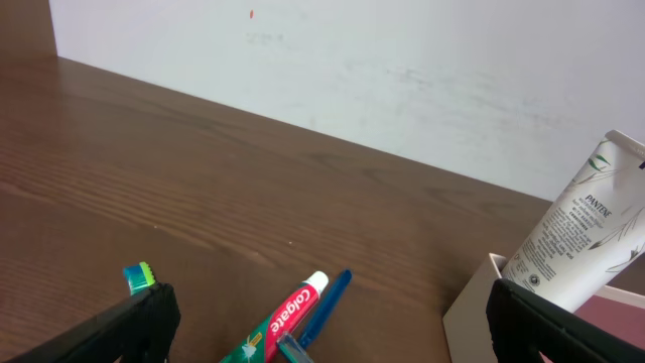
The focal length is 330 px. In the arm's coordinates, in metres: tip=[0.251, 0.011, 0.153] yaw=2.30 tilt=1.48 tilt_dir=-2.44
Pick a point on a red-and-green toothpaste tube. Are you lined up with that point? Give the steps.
Red-and-green toothpaste tube: at (258, 338)
Where the gripper would land if lowered vertically: below the image
Gap right in the image ~ -0.007 m
Gap up in the image ~ 0.081 m
Image right, in the arm's axes = (cos(yaw), sin(yaw)) = (cos(2.30), sin(2.30)) = (-0.666, 0.746)
Image up, in the arm's axes = (-sin(yaw), cos(yaw)) = (-0.746, -0.666)
Move = gap right * image right + gap up * image up = -0.007 * (-0.666, 0.746) + 0.081 * (-0.746, -0.666) = (-0.056, -0.059) m
Goal = tip + move = (0.251, 0.011) + (-0.056, -0.059) = (0.195, -0.048) m
Distance to move = sqrt((-0.056)**2 + (-0.059)**2) = 0.081 m
Lined up (within 0.02 m)? 0.081 >= 0.02, so no
